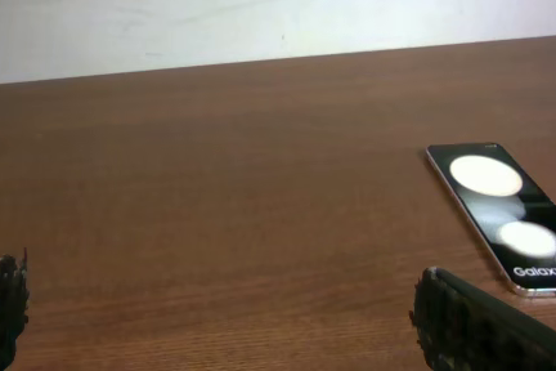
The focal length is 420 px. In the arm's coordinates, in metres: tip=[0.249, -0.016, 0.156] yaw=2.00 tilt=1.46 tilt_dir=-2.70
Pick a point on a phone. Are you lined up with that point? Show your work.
Phone: pixel (550, 260)
Spot straight below the gripper: below the picture
Offset right in the picture ≈ 0.216 m
Offset up in the picture ≈ 0.140 m
Picture right, in the arm's axes = (cos(yaw), sin(yaw)) = (cos(2.00), sin(2.00)) = (-0.416, 0.909)
Picture up, in the arm's axes = (-sin(yaw), cos(yaw)) = (-0.909, -0.416)
Move = offset right × picture right + offset up × picture up = 0.216 × (-0.416, 0.909) + 0.140 × (-0.909, -0.416) = (-0.217, 0.138) m
Target = tip + move = (0.249, -0.016) + (-0.217, 0.138) = (0.032, 0.122) m
Distance to move = √((-0.217)² + 0.138²) = 0.257 m
Lined up (within 0.02 m)? 0.257 ≥ 0.02, so no
